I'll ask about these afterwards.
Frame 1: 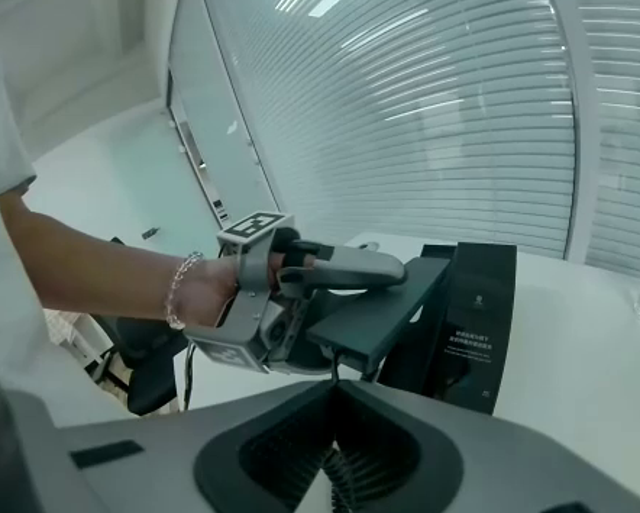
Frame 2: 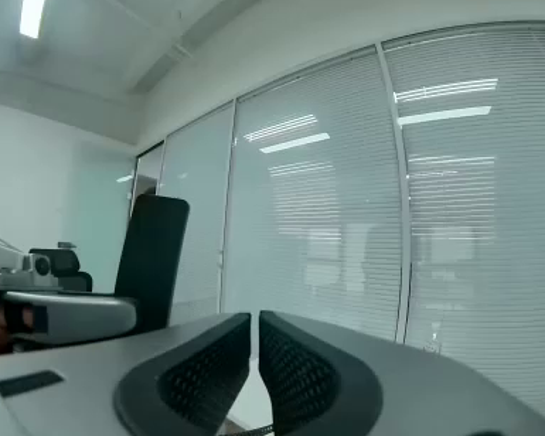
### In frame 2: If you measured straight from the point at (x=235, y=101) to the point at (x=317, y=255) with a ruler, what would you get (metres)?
Best guess: 1.304 metres.

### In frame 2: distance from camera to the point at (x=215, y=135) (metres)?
1.630 metres from the camera.

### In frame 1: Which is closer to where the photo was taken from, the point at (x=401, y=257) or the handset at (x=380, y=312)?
The handset at (x=380, y=312) is closer to the camera.

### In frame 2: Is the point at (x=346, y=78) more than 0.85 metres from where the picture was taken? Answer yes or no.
Yes

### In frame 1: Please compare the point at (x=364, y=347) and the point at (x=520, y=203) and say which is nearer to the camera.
That's the point at (x=364, y=347).

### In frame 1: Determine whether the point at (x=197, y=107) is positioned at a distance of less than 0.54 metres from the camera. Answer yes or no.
No

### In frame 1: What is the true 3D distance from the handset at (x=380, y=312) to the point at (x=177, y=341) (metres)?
1.424 metres or so.

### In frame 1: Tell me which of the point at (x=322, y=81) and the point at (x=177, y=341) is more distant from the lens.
The point at (x=177, y=341) sits farther back.

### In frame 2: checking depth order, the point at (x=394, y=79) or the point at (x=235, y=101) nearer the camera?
Going with the point at (x=394, y=79).

